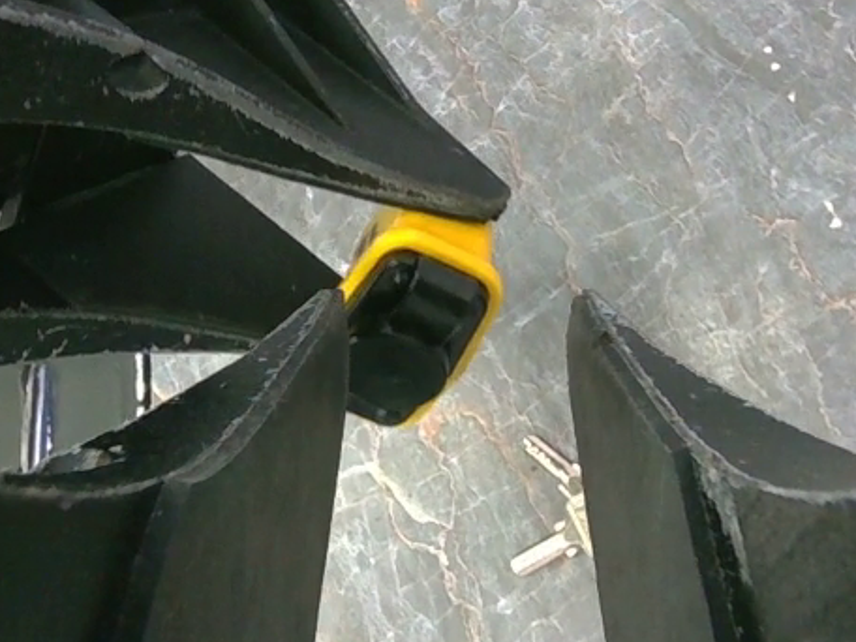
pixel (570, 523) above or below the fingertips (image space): below
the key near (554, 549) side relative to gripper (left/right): right
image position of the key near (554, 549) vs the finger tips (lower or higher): lower
